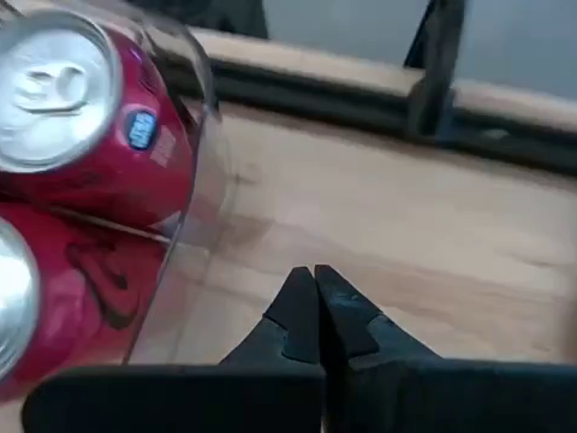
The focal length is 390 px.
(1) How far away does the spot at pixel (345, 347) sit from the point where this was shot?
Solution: 66mm.
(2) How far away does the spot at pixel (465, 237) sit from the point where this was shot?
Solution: 223mm.
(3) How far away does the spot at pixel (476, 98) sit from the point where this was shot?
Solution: 229mm.
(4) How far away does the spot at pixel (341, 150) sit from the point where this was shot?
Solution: 237mm.
